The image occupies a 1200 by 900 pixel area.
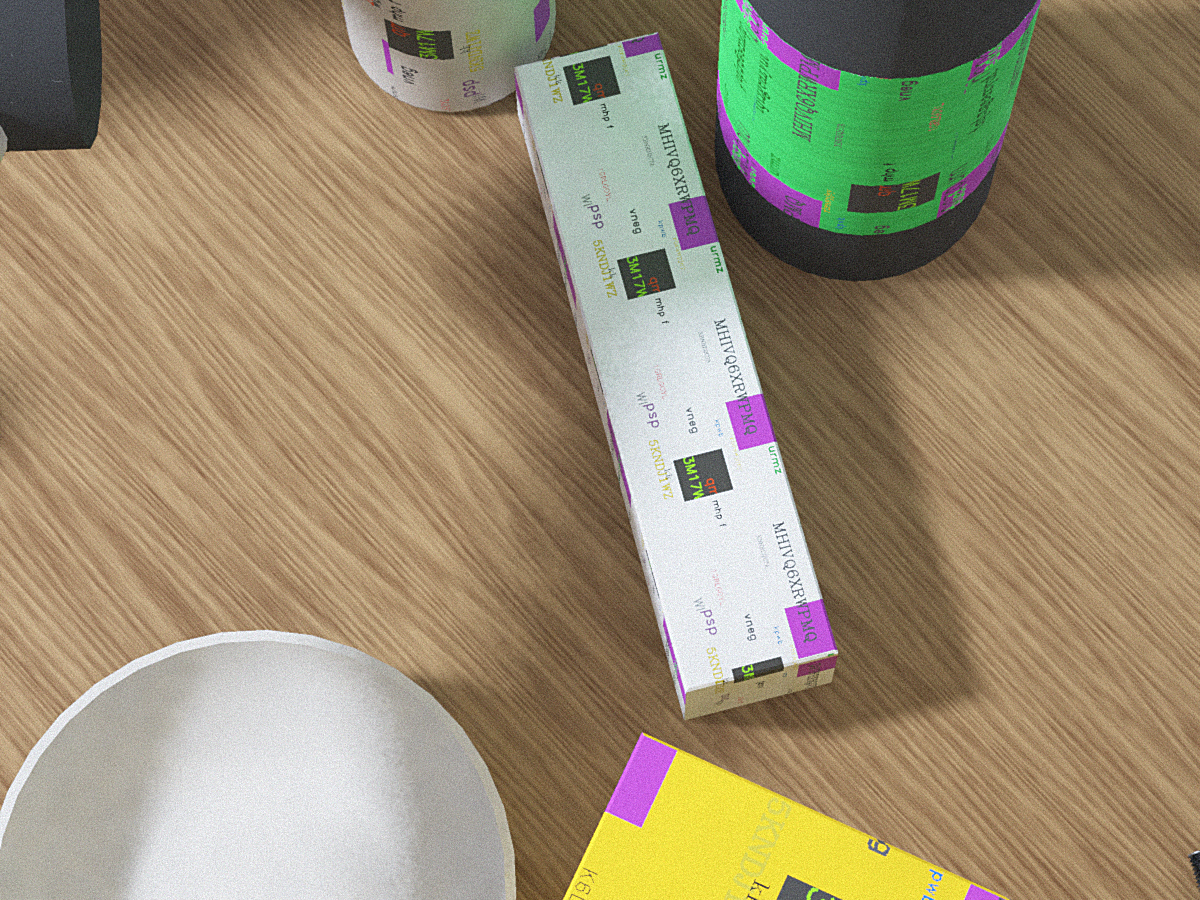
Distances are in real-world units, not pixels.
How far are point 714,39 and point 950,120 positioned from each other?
0.504 ft

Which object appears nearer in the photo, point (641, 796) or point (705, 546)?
point (641, 796)

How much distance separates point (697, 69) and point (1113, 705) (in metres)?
0.239

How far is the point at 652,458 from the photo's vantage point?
0.969 meters

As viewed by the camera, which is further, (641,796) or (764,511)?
(764,511)

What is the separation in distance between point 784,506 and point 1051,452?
9.6cm

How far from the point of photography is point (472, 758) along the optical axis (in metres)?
0.945

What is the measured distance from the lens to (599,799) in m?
0.978

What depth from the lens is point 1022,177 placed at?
3.395ft

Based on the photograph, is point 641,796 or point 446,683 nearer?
point 641,796

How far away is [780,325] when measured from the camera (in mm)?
1021

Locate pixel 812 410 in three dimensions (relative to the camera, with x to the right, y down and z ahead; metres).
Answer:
(0.065, -0.012, 1.013)

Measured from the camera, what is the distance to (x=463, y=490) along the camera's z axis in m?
1.007

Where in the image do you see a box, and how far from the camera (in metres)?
(674, 378), 0.976 metres

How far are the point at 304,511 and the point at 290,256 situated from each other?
8.3 cm

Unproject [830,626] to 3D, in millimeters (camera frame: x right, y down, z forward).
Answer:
(66, 51, 954)

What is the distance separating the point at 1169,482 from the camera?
100.5cm

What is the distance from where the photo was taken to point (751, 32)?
2.947 ft
